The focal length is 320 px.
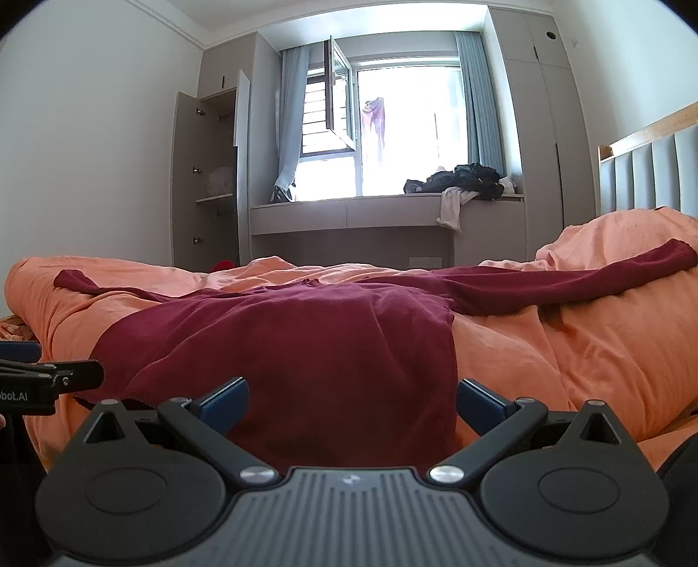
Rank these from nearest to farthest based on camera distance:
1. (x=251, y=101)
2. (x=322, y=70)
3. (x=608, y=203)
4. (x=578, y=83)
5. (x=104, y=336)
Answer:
(x=104, y=336) < (x=608, y=203) < (x=578, y=83) < (x=251, y=101) < (x=322, y=70)

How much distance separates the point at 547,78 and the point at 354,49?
5.705 ft

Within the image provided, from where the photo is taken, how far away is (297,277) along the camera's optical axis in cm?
82.7

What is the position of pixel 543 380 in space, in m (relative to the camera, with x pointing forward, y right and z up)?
(0.239, 0.166, -0.065)

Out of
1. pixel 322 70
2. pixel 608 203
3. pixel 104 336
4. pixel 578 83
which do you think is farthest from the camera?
pixel 322 70

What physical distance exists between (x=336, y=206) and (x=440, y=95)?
1728 millimetres

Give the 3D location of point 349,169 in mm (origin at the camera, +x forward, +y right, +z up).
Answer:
(2693, -21, 1205)

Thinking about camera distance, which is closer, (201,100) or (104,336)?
(104,336)

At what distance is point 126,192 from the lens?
1678 mm

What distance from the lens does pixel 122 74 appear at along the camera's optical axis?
1336 mm

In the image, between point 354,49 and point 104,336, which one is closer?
point 104,336

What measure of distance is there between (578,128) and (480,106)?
2.772 ft

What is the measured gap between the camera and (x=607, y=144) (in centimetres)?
135.9

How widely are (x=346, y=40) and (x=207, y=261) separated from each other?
7.968 ft

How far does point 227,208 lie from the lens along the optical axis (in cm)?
264.4

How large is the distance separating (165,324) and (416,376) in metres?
0.276

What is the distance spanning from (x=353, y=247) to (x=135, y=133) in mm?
1953

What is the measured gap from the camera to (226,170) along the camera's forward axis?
241.5cm

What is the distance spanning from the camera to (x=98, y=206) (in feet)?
4.842

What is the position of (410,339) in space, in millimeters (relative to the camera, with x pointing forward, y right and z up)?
(266, 49, -29)

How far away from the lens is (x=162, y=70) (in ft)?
5.482

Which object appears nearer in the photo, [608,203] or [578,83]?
[608,203]

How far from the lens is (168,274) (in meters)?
1.045
